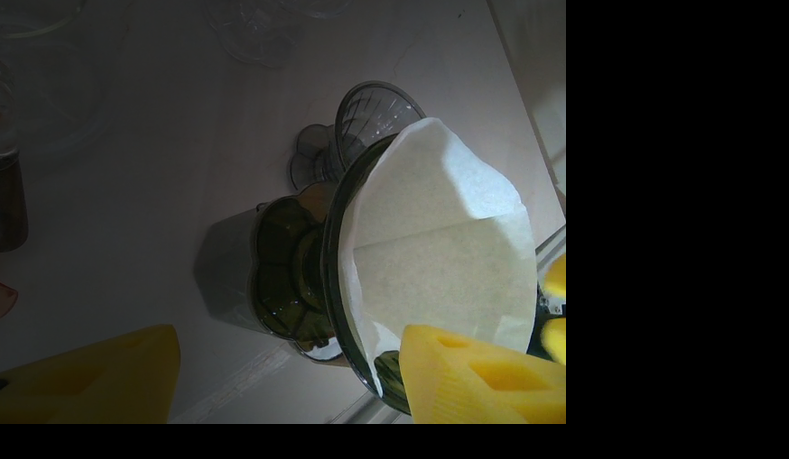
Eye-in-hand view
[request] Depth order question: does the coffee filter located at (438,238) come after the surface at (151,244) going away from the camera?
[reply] no
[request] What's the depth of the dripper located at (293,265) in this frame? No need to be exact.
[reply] roughly 182 millimeters
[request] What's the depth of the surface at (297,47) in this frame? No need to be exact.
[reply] roughly 341 millimeters
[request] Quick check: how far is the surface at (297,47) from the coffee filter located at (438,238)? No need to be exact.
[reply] roughly 257 millimeters
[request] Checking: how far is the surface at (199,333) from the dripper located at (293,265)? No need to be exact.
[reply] roughly 114 millimeters
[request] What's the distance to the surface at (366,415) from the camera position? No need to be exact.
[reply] roughly 312 millimeters
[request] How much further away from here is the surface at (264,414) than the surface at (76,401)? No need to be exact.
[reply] roughly 209 millimeters
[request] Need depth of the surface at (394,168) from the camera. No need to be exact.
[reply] roughly 129 millimeters
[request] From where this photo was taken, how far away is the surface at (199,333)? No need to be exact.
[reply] roughly 254 millimeters
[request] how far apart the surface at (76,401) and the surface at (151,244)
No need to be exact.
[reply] roughly 199 millimeters
